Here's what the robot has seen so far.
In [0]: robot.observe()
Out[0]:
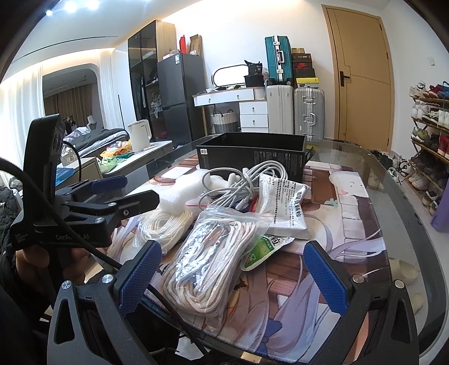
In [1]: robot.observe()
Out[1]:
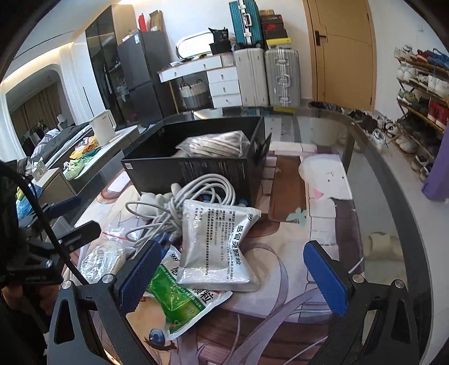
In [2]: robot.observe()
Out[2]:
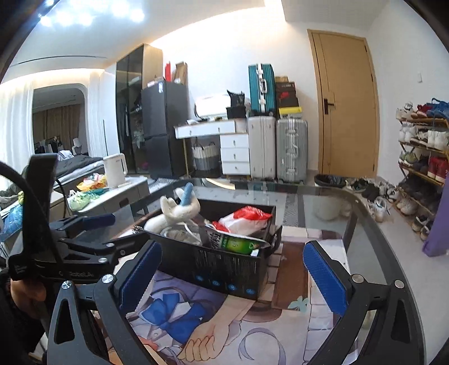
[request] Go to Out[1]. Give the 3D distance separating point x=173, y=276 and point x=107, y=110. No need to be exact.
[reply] 130 centimetres
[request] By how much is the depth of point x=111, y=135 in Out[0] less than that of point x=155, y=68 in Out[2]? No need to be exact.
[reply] 46 centimetres
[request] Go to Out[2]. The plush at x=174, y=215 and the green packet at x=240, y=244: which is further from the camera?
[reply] the plush
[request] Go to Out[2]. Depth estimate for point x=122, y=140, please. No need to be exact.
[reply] 255 centimetres
